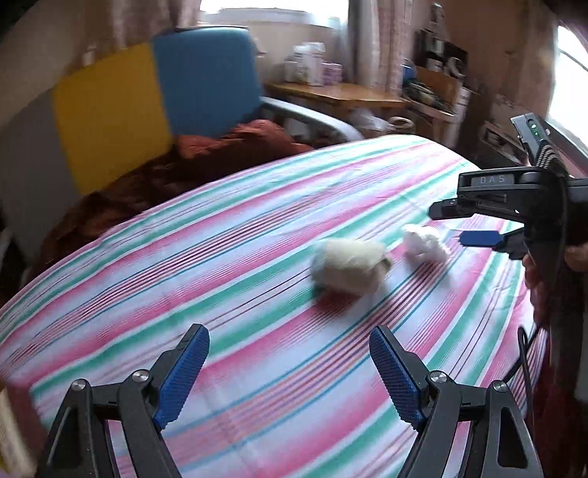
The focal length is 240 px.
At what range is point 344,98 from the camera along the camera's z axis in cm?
81.4

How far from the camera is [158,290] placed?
8.85 inches

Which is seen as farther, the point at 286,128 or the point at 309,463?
the point at 286,128

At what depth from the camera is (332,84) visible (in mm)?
1099

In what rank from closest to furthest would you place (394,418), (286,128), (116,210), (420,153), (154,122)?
(394,418)
(116,210)
(420,153)
(154,122)
(286,128)

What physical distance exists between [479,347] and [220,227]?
33.7cm

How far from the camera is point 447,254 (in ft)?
0.80

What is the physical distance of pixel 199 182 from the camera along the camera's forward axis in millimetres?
533

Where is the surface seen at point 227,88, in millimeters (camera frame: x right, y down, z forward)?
(-237, -557, 728)

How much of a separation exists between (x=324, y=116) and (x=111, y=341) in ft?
2.48

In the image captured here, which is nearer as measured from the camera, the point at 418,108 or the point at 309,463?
the point at 309,463

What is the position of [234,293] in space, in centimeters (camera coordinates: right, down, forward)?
(-5.9, 5.3, 22.8)

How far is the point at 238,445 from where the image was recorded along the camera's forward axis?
125 millimetres

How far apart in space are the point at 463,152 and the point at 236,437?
8.415 feet

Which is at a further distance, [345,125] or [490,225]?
[345,125]

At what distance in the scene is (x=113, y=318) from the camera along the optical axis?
0.19 metres

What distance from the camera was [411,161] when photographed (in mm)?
469

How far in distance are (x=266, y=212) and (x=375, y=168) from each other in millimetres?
241

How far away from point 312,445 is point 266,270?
0.573ft

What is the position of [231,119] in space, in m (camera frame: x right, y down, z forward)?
(-0.228, -0.447, 0.793)

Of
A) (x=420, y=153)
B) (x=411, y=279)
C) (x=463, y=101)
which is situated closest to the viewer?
(x=411, y=279)

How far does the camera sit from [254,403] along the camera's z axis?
15.2 cm

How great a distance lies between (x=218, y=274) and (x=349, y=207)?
0.20 meters
